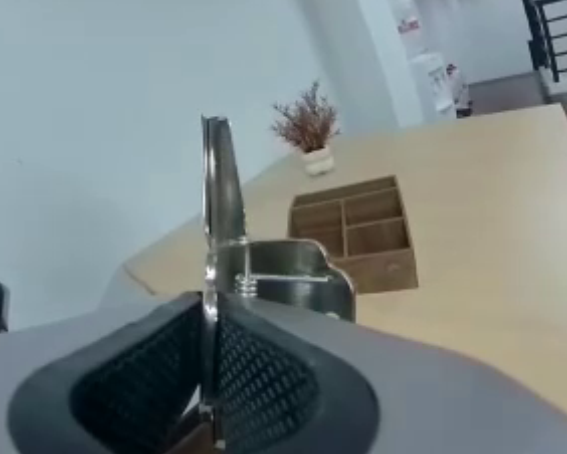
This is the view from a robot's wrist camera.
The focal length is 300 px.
Please verify whether the lens is less than 8.5 cm from the utensil at x=214, y=211. Write 1 for yes and 0 for no.
0
Pixel x=286, y=173 vs pixel x=379, y=97, which is nearer the lens?
Pixel x=286, y=173 sits closer.
Depth reading at pixel x=77, y=93? A rough figure will do.
That's 65 cm.
